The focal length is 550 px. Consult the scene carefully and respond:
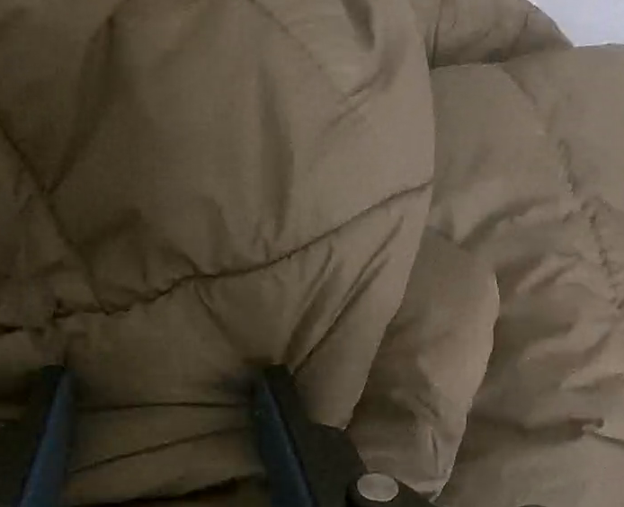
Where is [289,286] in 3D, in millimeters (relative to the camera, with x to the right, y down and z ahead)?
(-4, 6, 108)

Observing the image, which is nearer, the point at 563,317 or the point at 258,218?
the point at 258,218

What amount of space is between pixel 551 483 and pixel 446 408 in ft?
0.111

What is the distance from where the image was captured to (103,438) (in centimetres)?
10.1

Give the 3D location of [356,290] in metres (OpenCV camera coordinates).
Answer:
(0.009, 0.008, 0.113)

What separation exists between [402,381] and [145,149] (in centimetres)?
7.0

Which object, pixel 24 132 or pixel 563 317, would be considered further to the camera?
pixel 563 317

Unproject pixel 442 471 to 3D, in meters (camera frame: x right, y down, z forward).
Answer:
(0.029, 0.045, 0.108)

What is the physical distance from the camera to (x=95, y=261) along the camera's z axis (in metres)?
0.106

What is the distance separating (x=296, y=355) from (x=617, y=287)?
3.56 inches

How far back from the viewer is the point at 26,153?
4.23 inches

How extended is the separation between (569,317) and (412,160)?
0.057 m

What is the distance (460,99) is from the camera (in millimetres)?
173

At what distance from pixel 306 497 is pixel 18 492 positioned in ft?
0.142

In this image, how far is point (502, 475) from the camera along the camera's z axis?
0.112 meters

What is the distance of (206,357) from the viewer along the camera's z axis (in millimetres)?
107

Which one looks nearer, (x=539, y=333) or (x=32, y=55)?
(x=32, y=55)

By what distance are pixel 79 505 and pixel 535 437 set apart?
100 millimetres

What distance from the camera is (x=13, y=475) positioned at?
70 mm

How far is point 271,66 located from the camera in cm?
10.9

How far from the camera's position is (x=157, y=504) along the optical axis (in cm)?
10.3
